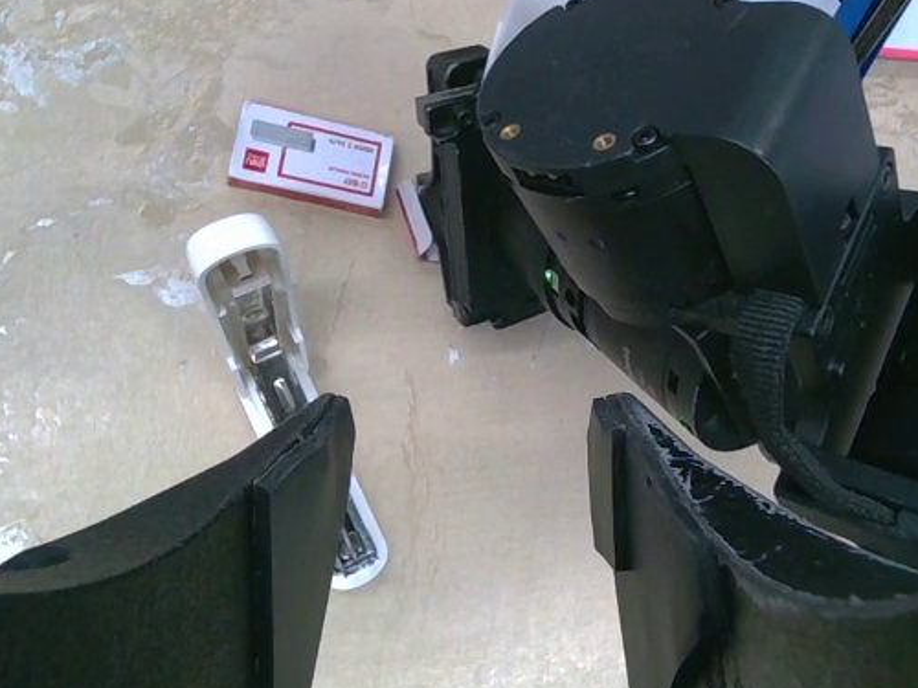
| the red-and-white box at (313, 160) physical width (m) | 0.037 |
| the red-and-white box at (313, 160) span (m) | 0.067 |
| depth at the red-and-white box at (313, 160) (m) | 0.353 |
